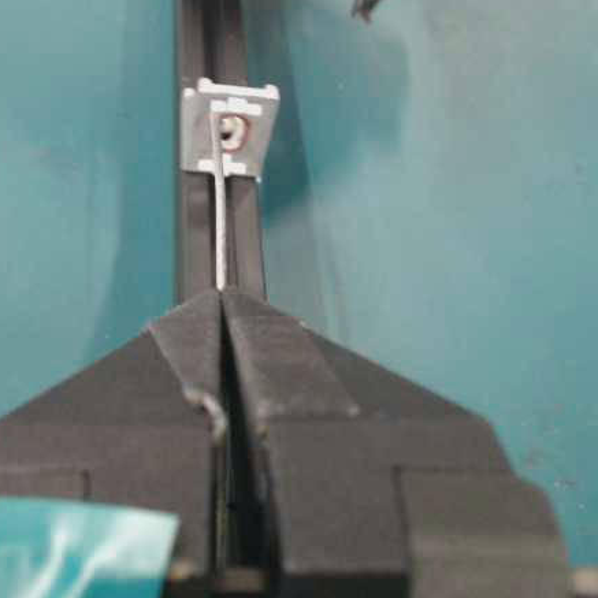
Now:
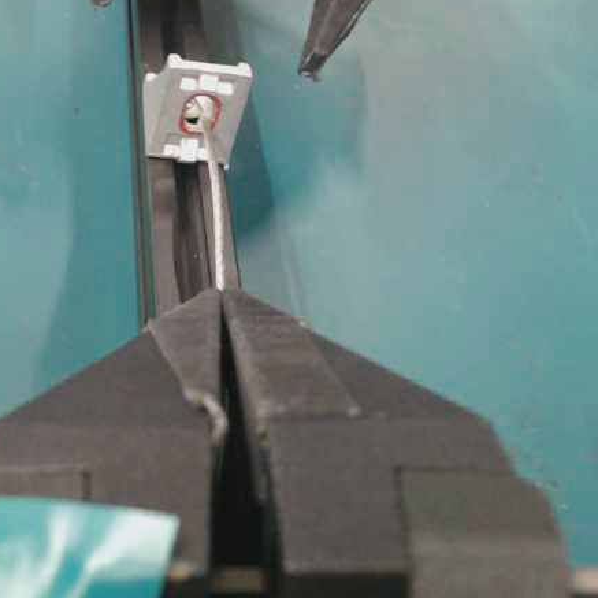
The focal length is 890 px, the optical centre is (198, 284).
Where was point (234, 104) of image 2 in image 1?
[263, 123]
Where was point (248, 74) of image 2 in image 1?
[275, 97]
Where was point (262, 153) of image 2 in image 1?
[304, 154]
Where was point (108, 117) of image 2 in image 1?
[156, 120]
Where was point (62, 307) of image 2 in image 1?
[106, 307]
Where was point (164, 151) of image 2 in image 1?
[199, 165]
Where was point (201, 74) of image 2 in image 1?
[230, 97]
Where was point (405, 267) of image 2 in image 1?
[439, 267]
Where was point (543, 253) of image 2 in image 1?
[582, 253]
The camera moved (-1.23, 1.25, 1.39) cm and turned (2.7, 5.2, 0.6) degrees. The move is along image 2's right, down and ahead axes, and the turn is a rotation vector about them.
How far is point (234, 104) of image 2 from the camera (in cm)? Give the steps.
In image 1: (263, 123)
Lens distortion: small
Without the rotation = (263, 123) rotated by (-2.7, -5.2, -0.6) degrees = (180, 166)
Disparity in y = 166 - 104 = 62 px
Pixels from centre = 166 - 284 = -118 px
Depth = (focal length · move down - pixels from centre · move ahead) / disparity = (890 · 1.25 - (-118) · 1.39) / 62 = (1112.5 - (-164.02)) / 62 = 1276.52 / 62 = 20.6 cm
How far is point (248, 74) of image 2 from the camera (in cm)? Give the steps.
In image 1: (275, 97)
Lens distortion: small
Without the rotation = (275, 97) rotated by (-2.7, -5.2, -0.6) degrees = (192, 141)
Disparity in y = 141 - 74 = 67 px
Pixels from centre = 141 - 284 = -143 px
Depth = (focal length · move down - pixels from centre · move ahead) / disparity = (890 · 1.25 - (-143) · 1.39) / 67 = (1112.5 - (-198.77)) / 67 = 1311.27 / 67 = 19.6 cm
